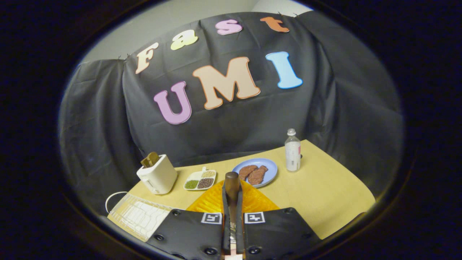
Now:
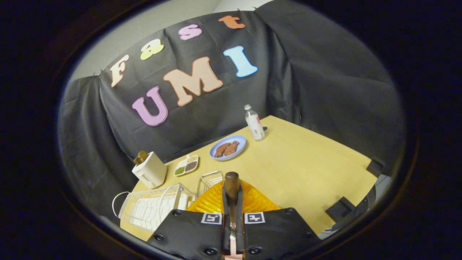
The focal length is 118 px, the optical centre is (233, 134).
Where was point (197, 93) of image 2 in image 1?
[230, 98]
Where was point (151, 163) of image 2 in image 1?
[160, 169]
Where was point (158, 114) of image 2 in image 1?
[180, 112]
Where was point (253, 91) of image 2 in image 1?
[293, 108]
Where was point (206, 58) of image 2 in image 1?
[245, 59]
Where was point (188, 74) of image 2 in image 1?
[222, 74]
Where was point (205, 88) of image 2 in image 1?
[240, 94]
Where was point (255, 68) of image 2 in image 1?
[300, 81]
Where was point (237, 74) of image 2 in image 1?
[279, 84]
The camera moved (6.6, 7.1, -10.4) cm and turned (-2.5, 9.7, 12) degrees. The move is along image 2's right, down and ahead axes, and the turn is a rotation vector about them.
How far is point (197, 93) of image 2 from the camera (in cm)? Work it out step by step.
Same point in image 1: (230, 98)
Lens distortion: too large to triangulate
Estimated depth ≈ 75.0 cm
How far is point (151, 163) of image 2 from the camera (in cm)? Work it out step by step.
Same point in image 1: (160, 169)
Lens distortion: too large to triangulate
Estimated depth ≈ 53.0 cm
